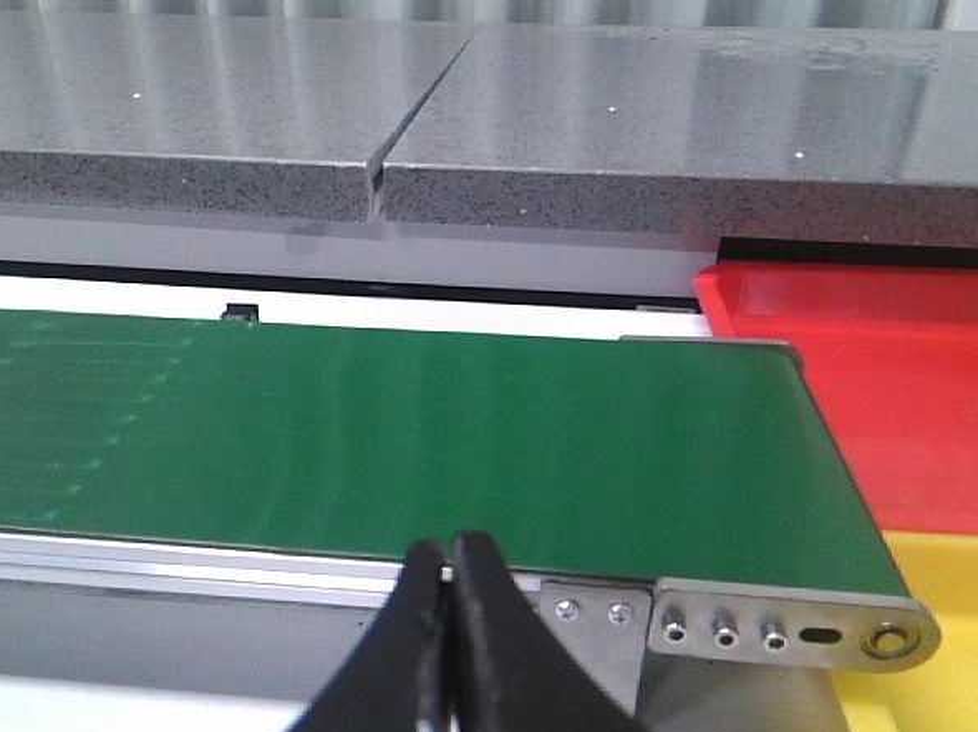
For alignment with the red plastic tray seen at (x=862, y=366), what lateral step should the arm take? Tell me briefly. Close to 9.5 inches to the right.
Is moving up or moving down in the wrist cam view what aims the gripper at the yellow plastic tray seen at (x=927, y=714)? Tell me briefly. Down.
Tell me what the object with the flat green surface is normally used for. It is a conveyor belt, used to move items from one place to another.
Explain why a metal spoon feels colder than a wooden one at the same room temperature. Metal conducts heat away from your hand faster than wood does.
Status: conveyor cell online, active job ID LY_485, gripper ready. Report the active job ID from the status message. LY_485
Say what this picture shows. A green conveyor belt with a metal frame sits beside red and yellow plastic containers, with the dark gripper tips in front and a speckled grey stone surface behind.
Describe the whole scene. A green conveyor belt in a silver metal frame stretches across the view, and nothing is resting on the part in view. Red and yellow plastic containers are at the right, and a polished, speckled grey stone surface runs along the back. Two dark gripper fingers point in from the bottom edge.
